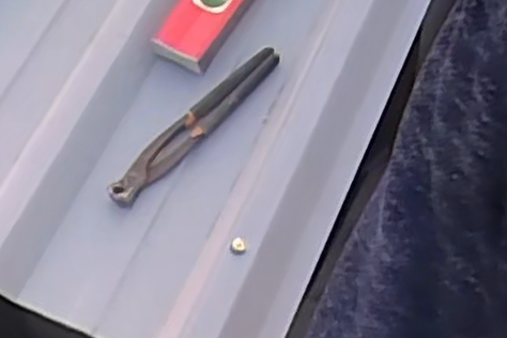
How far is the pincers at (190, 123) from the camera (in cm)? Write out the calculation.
Edge pixels: (113, 201), (273, 49)
Physical span ≈ 22.1 cm
Span in the image = √((273 − 113)² + (201 − 49)²) = 221 px
Focal length ≈ 830 px
Depth = focal length × physical span ÷ span in the image = 830 × 22.1 ÷ 221 = 83.0 cm
